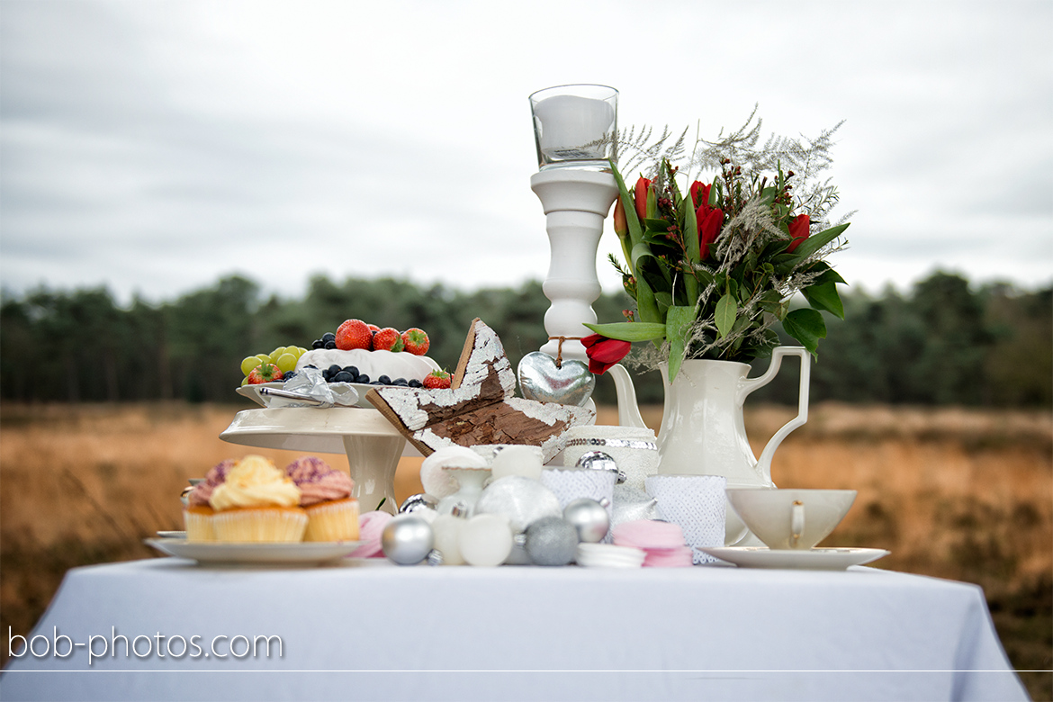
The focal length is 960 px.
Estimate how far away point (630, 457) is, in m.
0.812
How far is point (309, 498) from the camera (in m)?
0.658
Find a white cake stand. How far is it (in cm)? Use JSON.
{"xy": [330, 436], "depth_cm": 95.3}
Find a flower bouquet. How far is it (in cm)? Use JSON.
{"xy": [724, 248], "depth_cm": 83.2}
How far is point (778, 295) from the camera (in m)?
0.865
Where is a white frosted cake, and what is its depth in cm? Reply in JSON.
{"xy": [371, 362], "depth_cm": 98.5}
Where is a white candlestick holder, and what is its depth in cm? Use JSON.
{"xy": [571, 253], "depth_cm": 98.7}
